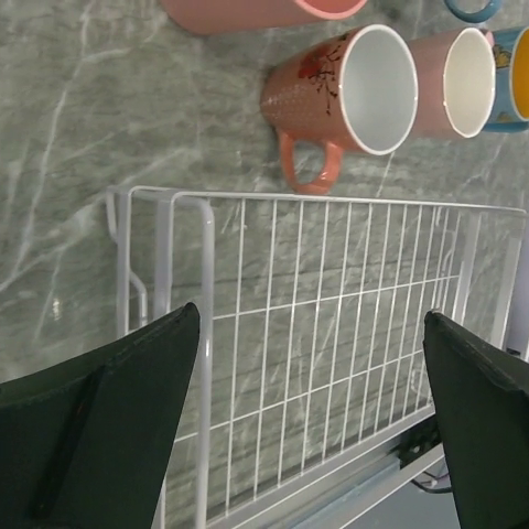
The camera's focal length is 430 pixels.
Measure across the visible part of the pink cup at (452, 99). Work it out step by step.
True span ≈ 7.8 cm
Endpoints: (451, 31), (454, 138)
Span in pixels = √((454 − 451)² + (138 − 31)²) = 107 px
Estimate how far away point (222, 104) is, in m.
0.319
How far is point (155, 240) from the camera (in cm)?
30.4
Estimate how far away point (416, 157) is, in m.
0.496
